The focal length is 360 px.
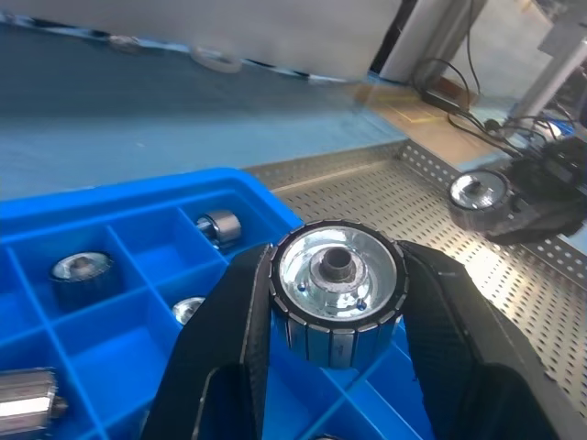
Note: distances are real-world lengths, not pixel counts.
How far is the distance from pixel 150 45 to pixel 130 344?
0.529 m

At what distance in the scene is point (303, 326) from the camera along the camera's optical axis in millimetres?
88

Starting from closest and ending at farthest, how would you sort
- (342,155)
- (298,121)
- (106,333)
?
(106,333)
(342,155)
(298,121)

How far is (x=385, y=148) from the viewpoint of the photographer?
1.869 feet

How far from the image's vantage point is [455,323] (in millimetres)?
69

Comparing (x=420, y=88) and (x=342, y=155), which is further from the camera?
(x=420, y=88)

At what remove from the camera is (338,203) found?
41.8 centimetres

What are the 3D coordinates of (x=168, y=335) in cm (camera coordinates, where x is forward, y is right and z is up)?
(18.9, -6.9, -6.0)

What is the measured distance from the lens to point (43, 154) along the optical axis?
0.291 metres

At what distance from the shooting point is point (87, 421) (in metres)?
0.139

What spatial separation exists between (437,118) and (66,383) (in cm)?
98.8

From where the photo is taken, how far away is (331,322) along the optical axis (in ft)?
0.287

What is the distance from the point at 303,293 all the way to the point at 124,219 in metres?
0.165

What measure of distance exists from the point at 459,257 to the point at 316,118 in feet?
1.088

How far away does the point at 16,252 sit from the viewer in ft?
0.579

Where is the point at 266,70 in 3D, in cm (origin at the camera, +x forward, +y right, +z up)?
(72.3, -6.4, 31.1)

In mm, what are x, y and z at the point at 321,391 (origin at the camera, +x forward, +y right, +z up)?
(193, 13, -92)

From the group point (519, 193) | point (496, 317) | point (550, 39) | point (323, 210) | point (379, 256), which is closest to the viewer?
point (496, 317)

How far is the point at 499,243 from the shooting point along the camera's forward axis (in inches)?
8.61

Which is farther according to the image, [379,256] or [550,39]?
[550,39]

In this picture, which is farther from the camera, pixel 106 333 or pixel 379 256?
pixel 106 333

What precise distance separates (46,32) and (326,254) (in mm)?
577

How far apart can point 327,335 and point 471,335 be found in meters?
0.033
